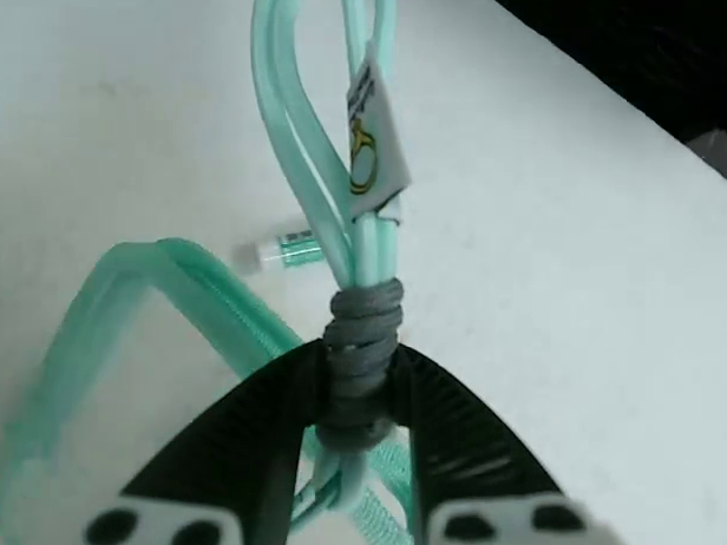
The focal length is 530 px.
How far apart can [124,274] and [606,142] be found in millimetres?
334

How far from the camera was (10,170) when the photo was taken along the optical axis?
0.310m

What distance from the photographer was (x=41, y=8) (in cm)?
32.6

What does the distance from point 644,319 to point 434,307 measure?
0.153m

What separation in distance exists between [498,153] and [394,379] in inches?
10.86

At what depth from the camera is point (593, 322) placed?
0.360 m

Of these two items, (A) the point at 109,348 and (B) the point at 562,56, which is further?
(B) the point at 562,56

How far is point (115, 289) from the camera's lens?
0.296 metres

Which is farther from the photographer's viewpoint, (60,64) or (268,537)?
(60,64)

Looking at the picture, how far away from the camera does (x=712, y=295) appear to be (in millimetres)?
382

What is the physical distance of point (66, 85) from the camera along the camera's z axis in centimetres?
32.3

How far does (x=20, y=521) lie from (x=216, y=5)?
322 millimetres

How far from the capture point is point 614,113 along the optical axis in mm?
391

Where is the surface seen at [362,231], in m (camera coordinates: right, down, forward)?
(0.000, -0.010, 0.126)

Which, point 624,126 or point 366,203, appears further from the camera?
point 624,126

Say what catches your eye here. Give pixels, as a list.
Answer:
- grey cord wrap (362, 324)

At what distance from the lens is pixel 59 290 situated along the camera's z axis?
0.994ft

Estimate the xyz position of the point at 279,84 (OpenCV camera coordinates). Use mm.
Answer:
(-21, -47, 132)
